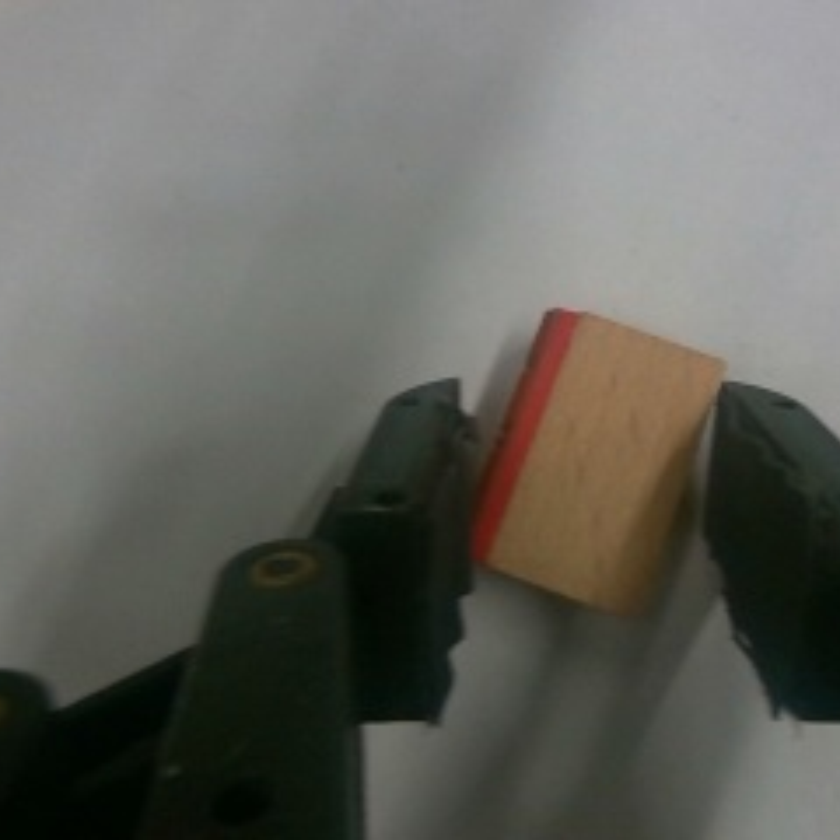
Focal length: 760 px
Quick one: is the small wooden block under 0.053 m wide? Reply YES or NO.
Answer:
YES.
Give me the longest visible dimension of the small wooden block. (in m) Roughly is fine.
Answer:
0.04 m.
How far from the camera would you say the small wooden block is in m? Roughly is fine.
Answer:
0.10 m.
